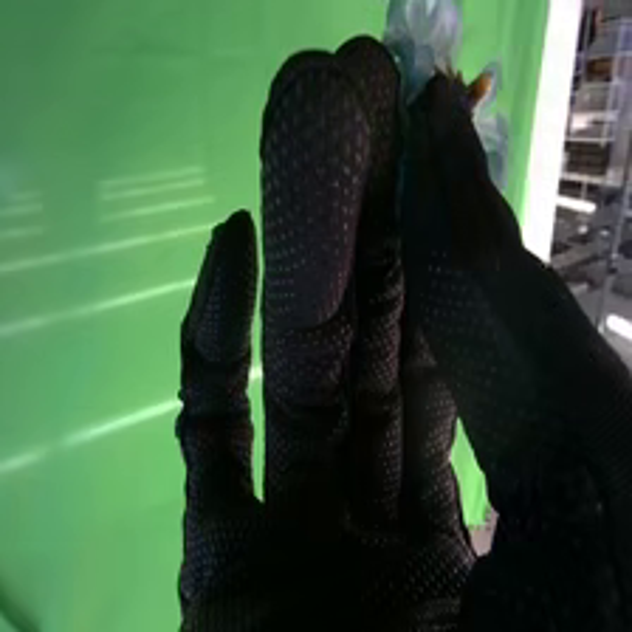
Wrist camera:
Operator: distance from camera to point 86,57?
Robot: 362 mm
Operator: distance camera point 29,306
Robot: 374 mm
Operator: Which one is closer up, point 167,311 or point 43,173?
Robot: Point 43,173
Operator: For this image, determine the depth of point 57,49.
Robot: 349 mm
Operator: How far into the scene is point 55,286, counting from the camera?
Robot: 383 mm
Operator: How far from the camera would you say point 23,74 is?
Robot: 339 mm
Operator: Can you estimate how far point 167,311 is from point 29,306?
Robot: 149 mm
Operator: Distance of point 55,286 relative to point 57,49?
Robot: 153 mm
